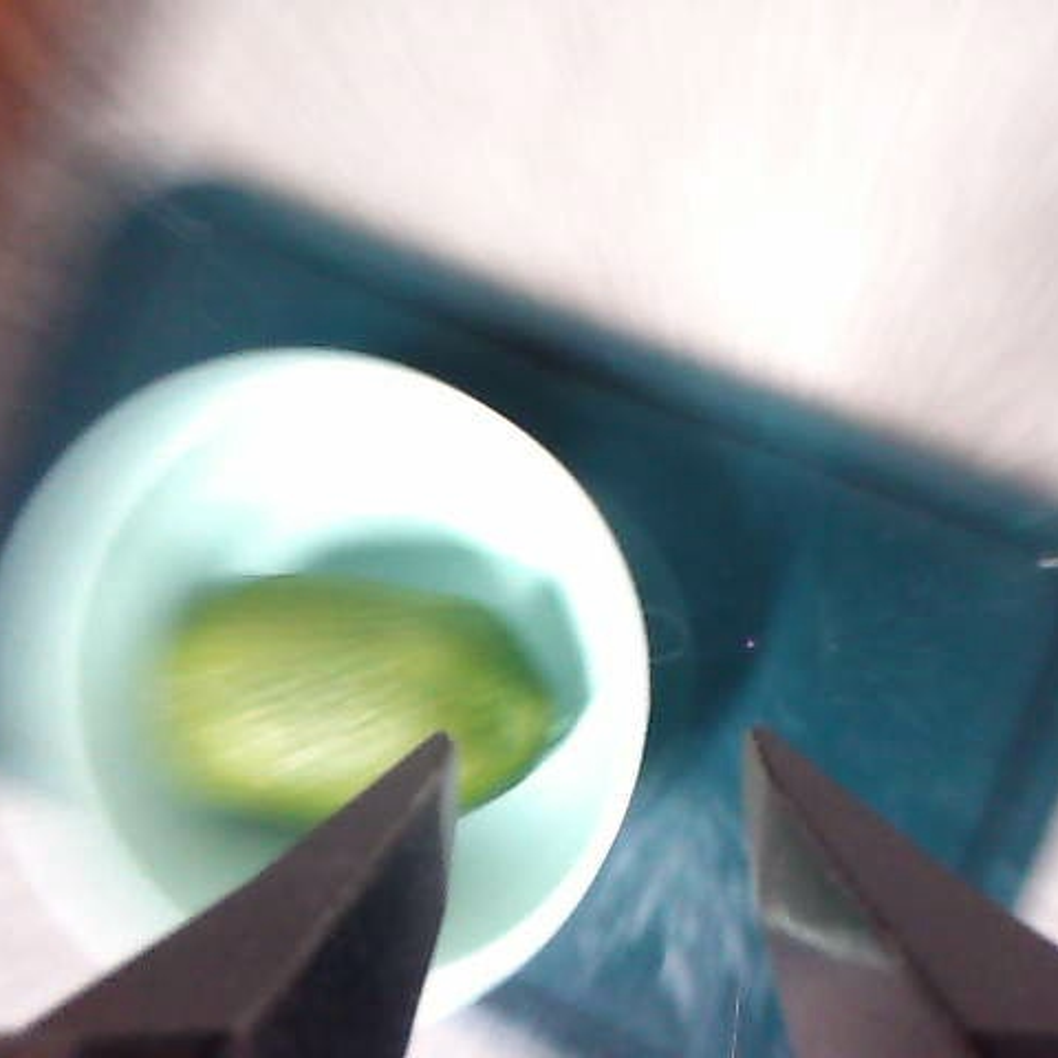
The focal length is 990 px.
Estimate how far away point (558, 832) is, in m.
0.19
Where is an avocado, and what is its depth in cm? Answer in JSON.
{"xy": [347, 699], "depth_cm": 18.3}
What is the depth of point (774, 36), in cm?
23.3
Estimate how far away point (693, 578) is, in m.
0.23
